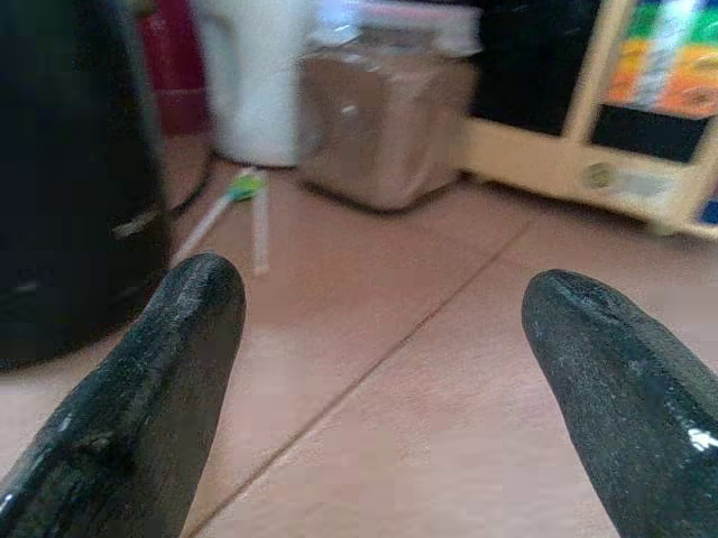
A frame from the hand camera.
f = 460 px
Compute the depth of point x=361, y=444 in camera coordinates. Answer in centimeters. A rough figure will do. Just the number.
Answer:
18
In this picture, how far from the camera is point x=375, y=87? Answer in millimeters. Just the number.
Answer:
297
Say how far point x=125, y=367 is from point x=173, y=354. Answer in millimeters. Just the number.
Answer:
7
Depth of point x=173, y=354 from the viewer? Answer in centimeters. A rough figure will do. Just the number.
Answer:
7
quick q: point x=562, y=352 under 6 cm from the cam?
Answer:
No
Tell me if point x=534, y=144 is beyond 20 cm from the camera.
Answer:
Yes
